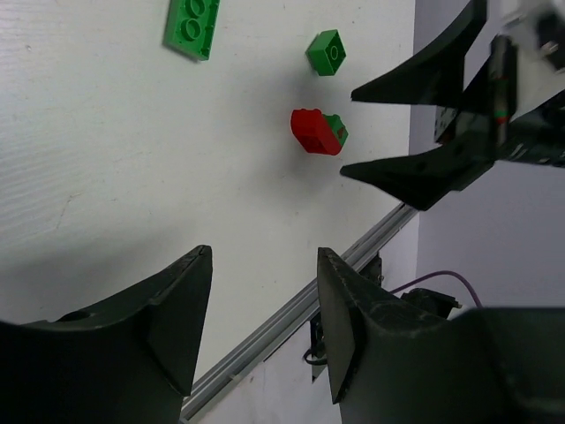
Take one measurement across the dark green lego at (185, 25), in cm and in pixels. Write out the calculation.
Actual size ~ 3.4 cm
Endpoints: (166, 22), (213, 30)
Apparent size = sqrt((213 - 166)**2 + (30 - 22)**2) = 48 px
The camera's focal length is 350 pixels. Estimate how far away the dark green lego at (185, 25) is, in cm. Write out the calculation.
Depth = focal length * actual size / apparent size = 350 * 3.4 / 48 = 24.8 cm
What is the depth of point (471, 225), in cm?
66.8
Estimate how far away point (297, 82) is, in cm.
35.3
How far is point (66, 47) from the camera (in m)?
0.195
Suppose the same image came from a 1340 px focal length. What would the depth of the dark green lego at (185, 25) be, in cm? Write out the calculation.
Depth = focal length * actual size / apparent size = 1340 * 3.4 / 48 = 94.9 cm
